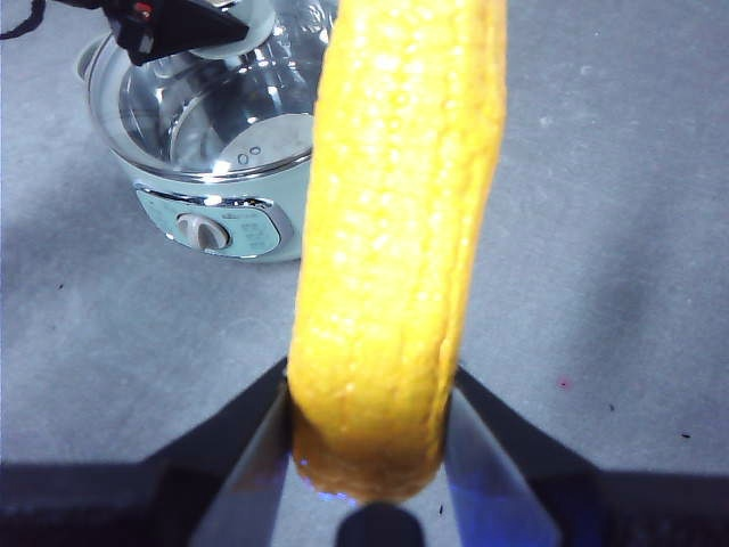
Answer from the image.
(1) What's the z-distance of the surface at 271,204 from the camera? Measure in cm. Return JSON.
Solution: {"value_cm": 35.7}
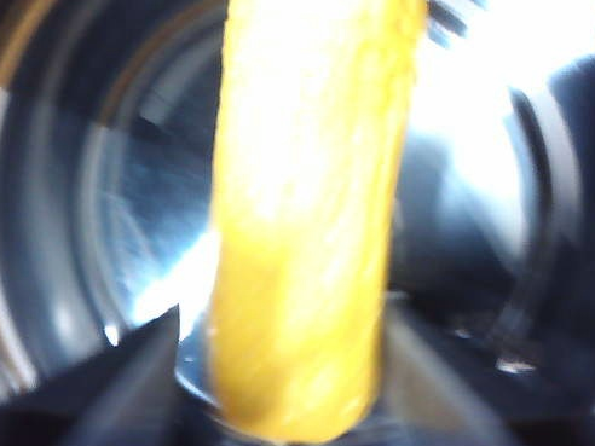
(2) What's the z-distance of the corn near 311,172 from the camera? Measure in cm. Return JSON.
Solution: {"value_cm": 10.7}
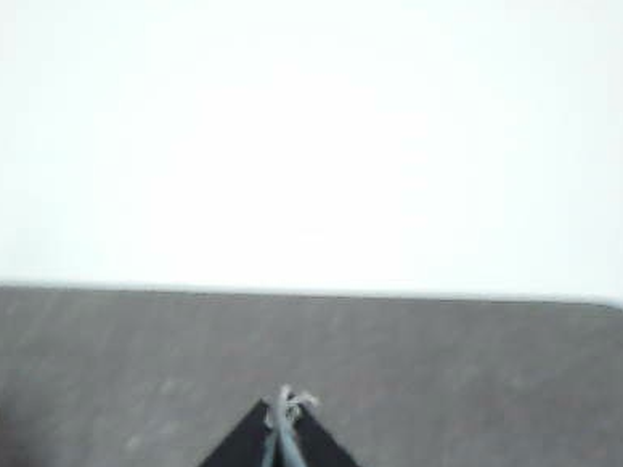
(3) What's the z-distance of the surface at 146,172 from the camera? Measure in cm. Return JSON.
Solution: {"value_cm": 80.4}
